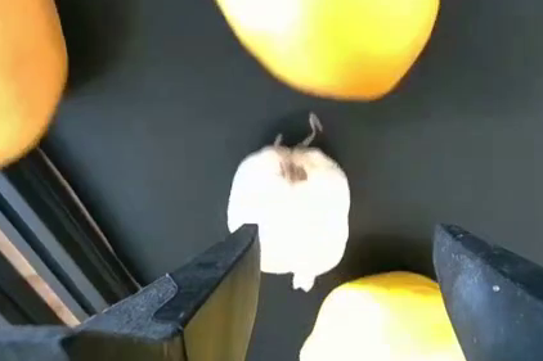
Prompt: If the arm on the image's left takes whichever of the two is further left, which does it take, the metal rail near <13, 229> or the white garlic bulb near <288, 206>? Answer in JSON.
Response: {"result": "the metal rail"}

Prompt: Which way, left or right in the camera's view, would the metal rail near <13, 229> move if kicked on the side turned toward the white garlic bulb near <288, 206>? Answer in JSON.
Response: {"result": "left"}

